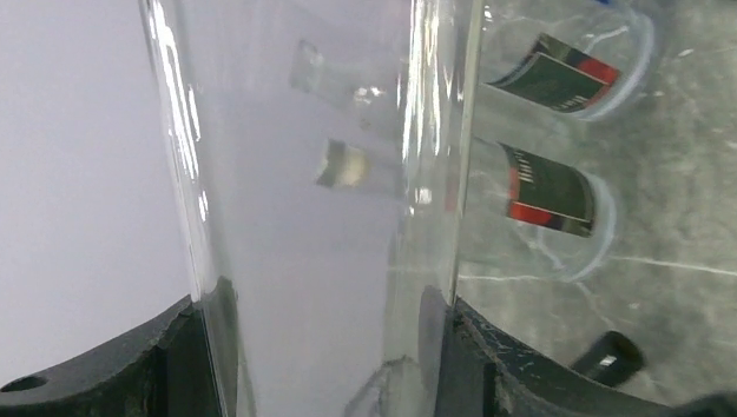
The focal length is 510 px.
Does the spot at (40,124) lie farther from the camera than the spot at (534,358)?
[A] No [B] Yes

[B]

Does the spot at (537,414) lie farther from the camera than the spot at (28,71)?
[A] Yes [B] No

[B]

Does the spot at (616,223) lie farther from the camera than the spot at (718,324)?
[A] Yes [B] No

[A]

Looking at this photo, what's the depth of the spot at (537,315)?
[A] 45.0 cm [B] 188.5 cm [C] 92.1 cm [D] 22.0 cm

[A]

